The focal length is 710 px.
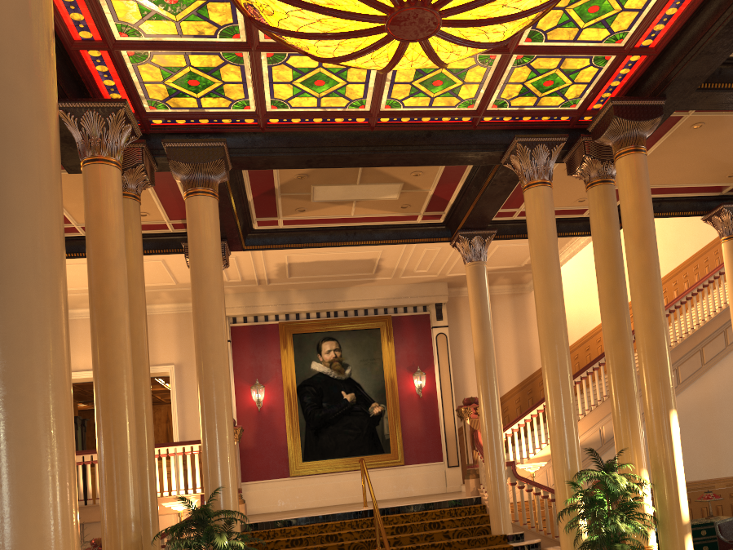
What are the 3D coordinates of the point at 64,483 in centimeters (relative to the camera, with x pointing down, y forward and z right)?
(64, 219, -91)

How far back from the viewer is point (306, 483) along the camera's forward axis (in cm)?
1525

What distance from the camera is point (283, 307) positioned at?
15959mm

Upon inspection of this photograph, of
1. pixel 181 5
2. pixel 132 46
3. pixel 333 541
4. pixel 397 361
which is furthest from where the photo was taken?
pixel 397 361

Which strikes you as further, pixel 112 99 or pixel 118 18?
pixel 112 99

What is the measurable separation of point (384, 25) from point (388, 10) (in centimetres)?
20

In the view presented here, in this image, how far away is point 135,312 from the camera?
7909mm

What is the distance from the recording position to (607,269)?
8.54 metres

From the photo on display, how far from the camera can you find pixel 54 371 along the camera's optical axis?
2.27 meters

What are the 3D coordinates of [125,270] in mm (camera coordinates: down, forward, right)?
(-11, 7289, -2330)

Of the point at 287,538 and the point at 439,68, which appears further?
the point at 287,538

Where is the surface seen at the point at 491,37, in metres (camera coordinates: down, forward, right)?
(-2.04, 6.64, 1.08)

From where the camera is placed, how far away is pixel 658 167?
35.2 ft

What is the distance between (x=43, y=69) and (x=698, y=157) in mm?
9915

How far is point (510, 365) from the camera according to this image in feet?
54.6

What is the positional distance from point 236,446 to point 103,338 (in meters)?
5.40

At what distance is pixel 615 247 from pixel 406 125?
9.60ft

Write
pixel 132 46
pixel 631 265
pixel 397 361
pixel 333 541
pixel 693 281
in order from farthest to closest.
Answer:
pixel 693 281
pixel 397 361
pixel 333 541
pixel 631 265
pixel 132 46

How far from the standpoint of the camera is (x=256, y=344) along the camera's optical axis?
52.6 ft

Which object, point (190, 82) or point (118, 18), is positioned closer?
point (118, 18)

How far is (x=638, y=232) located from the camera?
25.6 feet

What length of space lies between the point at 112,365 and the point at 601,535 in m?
5.18

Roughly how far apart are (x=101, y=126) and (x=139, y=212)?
43.9 inches
